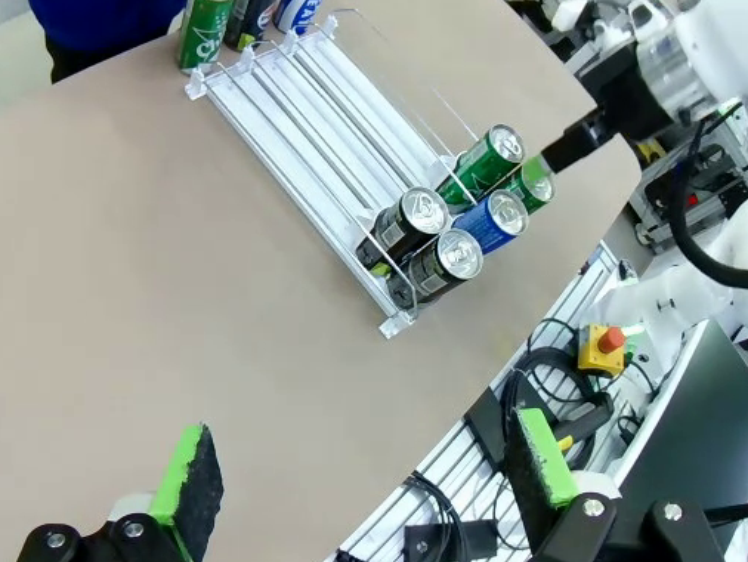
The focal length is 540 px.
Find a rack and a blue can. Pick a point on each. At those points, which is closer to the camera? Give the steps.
Rack: pixel (343, 145), depth: about 64.7 cm
Blue can: pixel (497, 219), depth: about 51.6 cm
Compare the depths: 51.6 < 64.7
Closer: blue can
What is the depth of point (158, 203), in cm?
54.7
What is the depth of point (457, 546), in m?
0.657
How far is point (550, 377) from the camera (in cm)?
84.3
